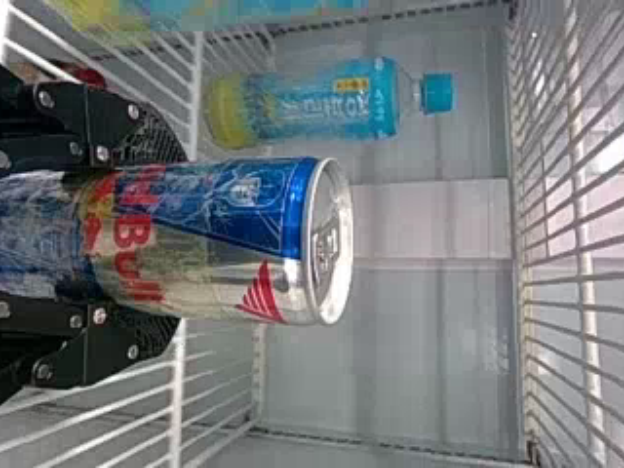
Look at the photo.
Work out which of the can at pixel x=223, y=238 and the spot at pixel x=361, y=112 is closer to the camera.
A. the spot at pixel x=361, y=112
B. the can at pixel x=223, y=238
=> B
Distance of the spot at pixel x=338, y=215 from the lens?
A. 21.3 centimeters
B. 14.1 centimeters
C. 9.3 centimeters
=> B
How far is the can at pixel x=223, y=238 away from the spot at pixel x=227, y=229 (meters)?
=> 0.003 meters.
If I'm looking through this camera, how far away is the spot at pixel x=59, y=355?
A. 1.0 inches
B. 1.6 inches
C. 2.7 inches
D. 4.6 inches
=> D
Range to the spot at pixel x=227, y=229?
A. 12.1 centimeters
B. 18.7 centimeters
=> A
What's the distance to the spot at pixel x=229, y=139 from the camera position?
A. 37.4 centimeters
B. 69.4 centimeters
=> A
